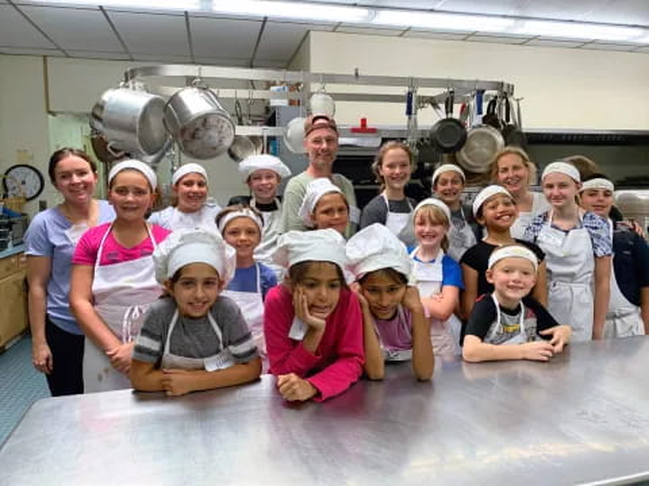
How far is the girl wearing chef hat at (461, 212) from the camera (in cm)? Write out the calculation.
Edges: (438, 166), (461, 256)
Real size ≈ 32.9 cm
Size in the image = √((461 − 438)² + (256 − 166)²) = 93 px
Focal length ≈ 490 px
Depth = focal length × real size ÷ size in the image = 490 × 32.9 ÷ 93 = 173.3 cm
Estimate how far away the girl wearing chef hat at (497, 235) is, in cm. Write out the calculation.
Edges: (497, 185), (464, 318)
Real size ≈ 41.1 cm
Size in the image = √((497 − 464)² + (318 − 185)²) = 137 px
Depth = focal length × real size ÷ size in the image = 490 × 41.1 ÷ 137 = 147.0 cm
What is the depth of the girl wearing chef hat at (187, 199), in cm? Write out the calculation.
Edges: (151, 213), (218, 213)
Real size ≈ 22.9 cm
Size in the image = 218 − 151 = 67 px
Depth = focal length × real size ÷ size in the image = 490 × 22.9 ÷ 67 = 167.5 cm
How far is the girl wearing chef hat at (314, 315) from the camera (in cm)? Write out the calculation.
Edges: (306, 231), (318, 400)
Real size ≈ 34.4 cm
Size in the image = √((318 − 306)² + (400 − 231)²) = 169 px
Depth = focal length × real size ÷ size in the image = 490 × 34.4 ÷ 169 = 99.7 cm
